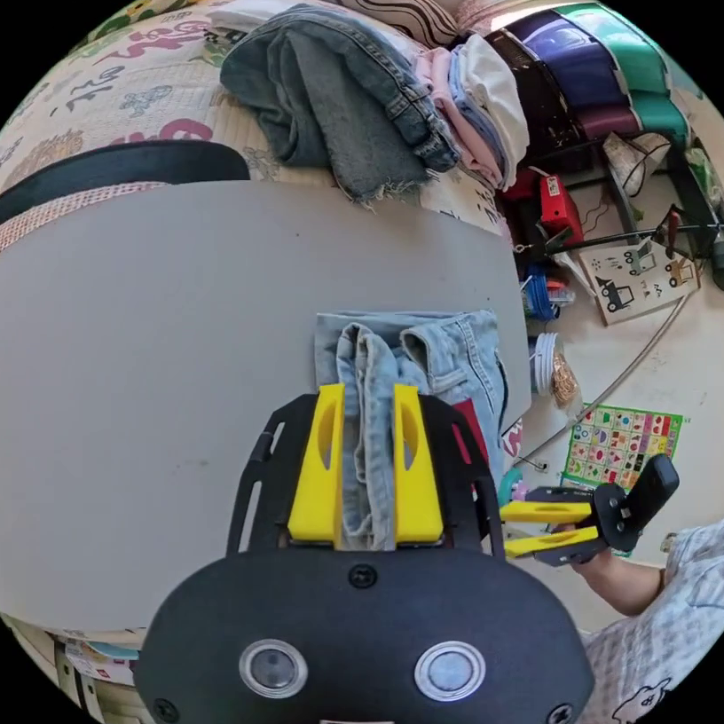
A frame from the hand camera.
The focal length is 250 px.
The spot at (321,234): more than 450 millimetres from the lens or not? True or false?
False.
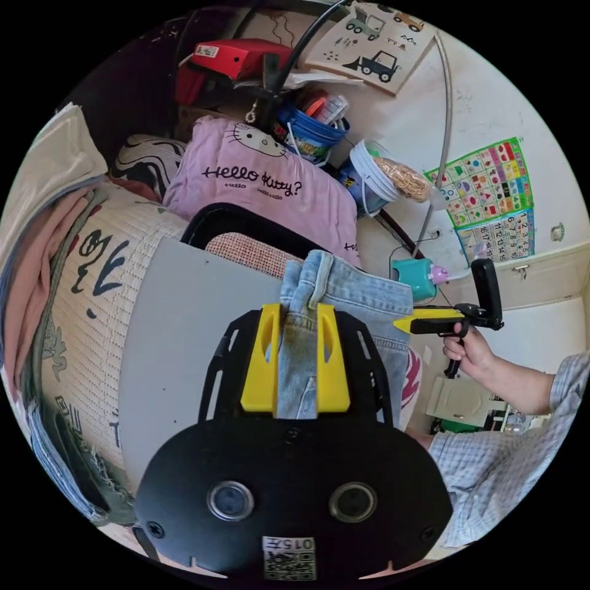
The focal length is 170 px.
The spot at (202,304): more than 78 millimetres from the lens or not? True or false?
True.
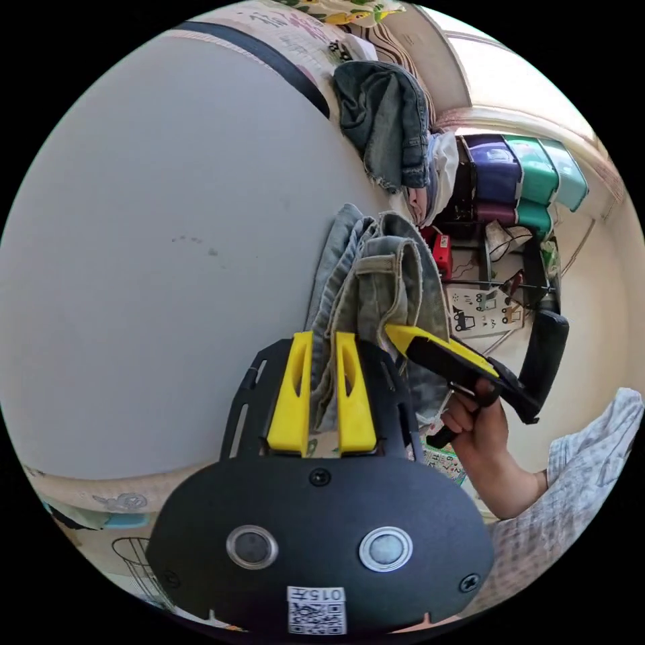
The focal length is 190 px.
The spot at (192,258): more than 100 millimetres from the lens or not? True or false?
True.
